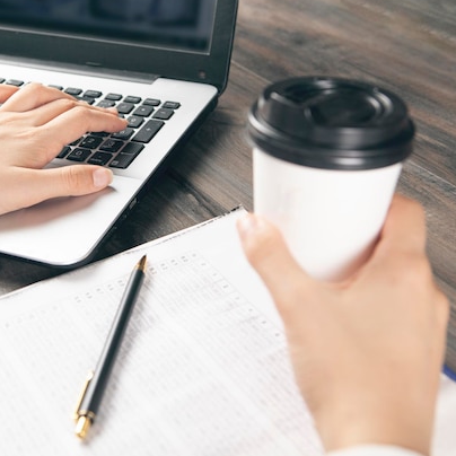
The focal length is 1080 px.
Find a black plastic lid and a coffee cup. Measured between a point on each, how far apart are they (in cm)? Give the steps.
Black plastic lid: at (332, 124), depth: about 53.9 cm
Coffee cup: at (329, 167), depth: about 53.6 cm
Gap across the image: about 2.2 cm
Depth gap = 53.9 - 53.6 = 0.3 cm
Straight-line distance = sqrt(gap across the image^2 + depth gap^2) = sqrt(2.2^2 + 0.3^2) = 2.2 cm
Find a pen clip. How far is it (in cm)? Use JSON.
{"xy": [82, 395], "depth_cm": 63.7}
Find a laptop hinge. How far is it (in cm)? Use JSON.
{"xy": [18, 60], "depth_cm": 103.7}
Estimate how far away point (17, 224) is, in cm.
77.9
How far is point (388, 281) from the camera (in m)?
0.570
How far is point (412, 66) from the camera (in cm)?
109.7
